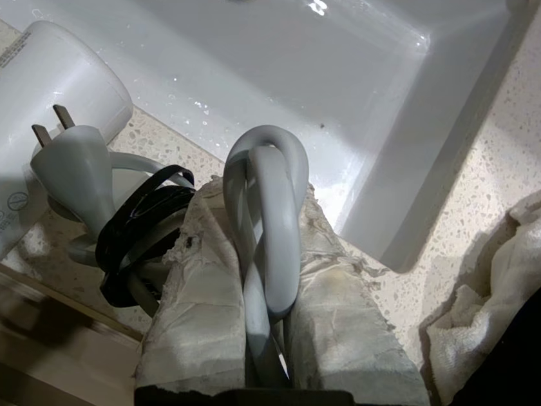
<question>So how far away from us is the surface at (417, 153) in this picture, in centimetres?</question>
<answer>44.5cm.</answer>
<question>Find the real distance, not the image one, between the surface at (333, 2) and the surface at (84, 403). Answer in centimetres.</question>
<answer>78.5cm.</answer>
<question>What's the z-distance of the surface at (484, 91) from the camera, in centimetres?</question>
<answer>40.6cm.</answer>
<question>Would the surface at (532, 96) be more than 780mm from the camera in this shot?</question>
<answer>No.</answer>
